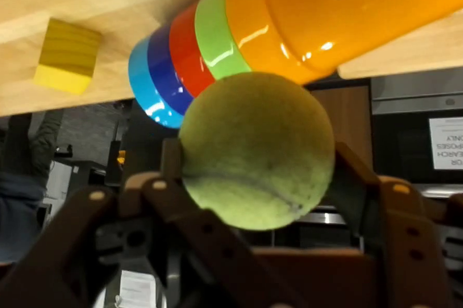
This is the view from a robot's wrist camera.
1. Grasp planning: width of the yellow wooden block? Answer in a sentence.
Measured across, the yellow wooden block comes to 5.0 cm.
2. How wide must the gripper open to fit around the yellow-green tennis ball? Answer in a sentence.
The real-world width of the yellow-green tennis ball is close to 5.6 cm.
